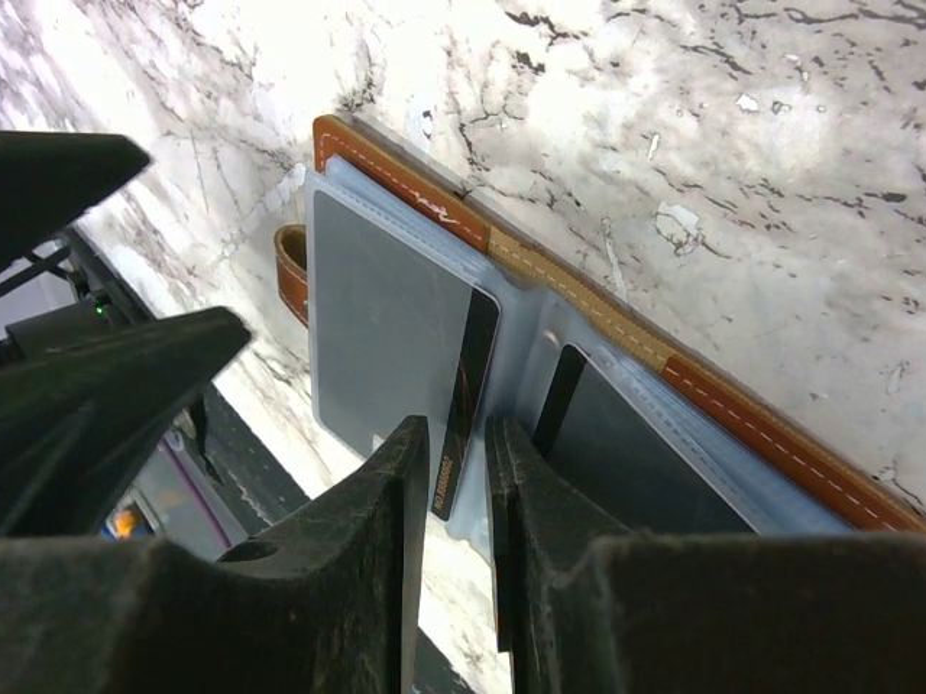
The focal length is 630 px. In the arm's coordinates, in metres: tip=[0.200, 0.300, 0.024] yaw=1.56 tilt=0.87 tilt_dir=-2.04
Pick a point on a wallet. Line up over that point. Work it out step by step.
Wallet: pixel (463, 331)
Where the gripper would land: (467, 423)
Error right in the image ~ 0.000 m
Error up in the image ~ 0.026 m
Image right, in the arm's axes = (cos(yaw), sin(yaw)) = (cos(1.56), sin(1.56)) = (0.011, 1.000)
Image up, in the arm's axes = (-sin(yaw), cos(yaw)) = (-1.000, 0.011)
Move = error right * image right + error up * image up = 0.000 * (0.011, 1.000) + 0.026 * (-1.000, 0.011) = (-0.026, 0.000) m
Target = tip + move = (0.200, 0.300) + (-0.026, 0.000) = (0.174, 0.300) m
Length of the move = sqrt((-0.026)**2 + 0.000**2) = 0.026 m
Lined up to begin with (within 0.02 m)? 0.026 >= 0.02, so no
